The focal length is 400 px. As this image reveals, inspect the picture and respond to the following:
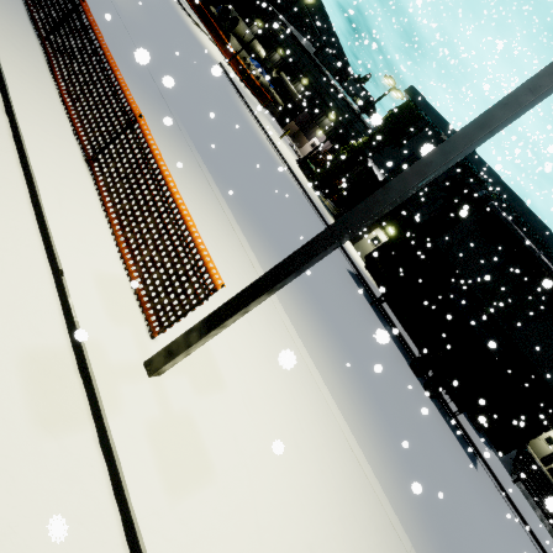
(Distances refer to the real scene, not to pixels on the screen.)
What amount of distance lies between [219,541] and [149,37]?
17.8 metres

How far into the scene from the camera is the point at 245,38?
1620 inches

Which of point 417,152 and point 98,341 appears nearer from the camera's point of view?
point 98,341

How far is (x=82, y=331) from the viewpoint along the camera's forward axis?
3396 mm

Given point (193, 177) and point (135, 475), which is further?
point (193, 177)

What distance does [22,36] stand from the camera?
648 centimetres

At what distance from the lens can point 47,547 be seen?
3.01 meters

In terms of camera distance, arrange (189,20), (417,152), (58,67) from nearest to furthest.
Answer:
(58,67)
(417,152)
(189,20)

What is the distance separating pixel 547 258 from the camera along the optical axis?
885 inches

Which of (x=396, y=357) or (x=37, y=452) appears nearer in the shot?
(x=37, y=452)

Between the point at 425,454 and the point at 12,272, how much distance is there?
12.5 meters

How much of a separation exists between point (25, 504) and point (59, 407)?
2.43ft

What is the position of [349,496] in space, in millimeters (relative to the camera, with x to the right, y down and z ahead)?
(1181, 3399, 6543)

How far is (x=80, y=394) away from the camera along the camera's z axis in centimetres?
385

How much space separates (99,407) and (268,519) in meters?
2.30

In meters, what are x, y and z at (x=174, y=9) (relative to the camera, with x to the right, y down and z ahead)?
(-7.95, -21.01, 29.42)

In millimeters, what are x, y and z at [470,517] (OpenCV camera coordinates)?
(6003, 7305, 12625)

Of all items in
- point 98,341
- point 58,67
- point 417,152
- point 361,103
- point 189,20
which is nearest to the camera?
point 98,341

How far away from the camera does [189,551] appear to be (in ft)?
12.2

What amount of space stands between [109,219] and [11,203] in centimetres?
115

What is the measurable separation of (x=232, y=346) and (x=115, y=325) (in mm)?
2156

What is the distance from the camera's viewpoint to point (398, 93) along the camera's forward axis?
94.5 ft

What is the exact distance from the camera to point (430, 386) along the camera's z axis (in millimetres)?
19235
